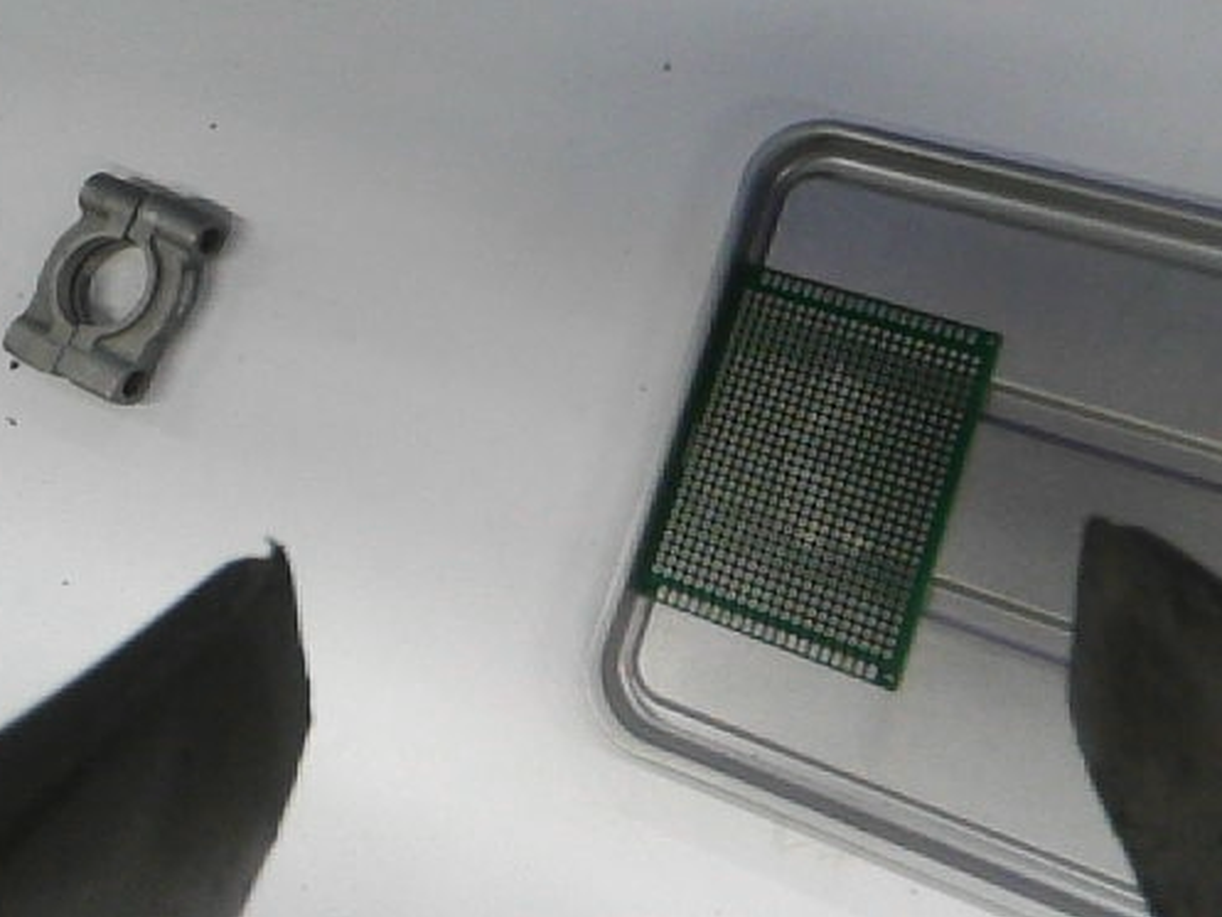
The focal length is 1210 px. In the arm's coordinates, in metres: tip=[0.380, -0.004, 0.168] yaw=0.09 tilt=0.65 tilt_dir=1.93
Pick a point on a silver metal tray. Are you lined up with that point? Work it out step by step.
Silver metal tray: at (1220, 379)
Where the gripper would land, going straight down: (836, 626)
Offset right in the picture ≈ 0.084 m
Offset up in the picture ≈ 0.049 m
Picture right, in the arm's axes = (cos(yaw), sin(yaw)) = (cos(0.09), sin(0.09)) = (0.996, 0.090)
Picture up, in the arm's axes = (-sin(yaw), cos(yaw)) = (-0.090, 0.996)
Move = offset right · picture right + offset up · picture up = 0.084 · (0.996, 0.090) + 0.049 · (-0.090, 0.996) = (0.079, 0.056) m
New position = tip + move = (0.380, -0.004) + (0.079, 0.056) = (0.459, 0.052) m
Length of the move = √(0.079² + 0.056²) = 0.097 m
Lined up (within 0.02 m)? 0.097 ≥ 0.02, so no
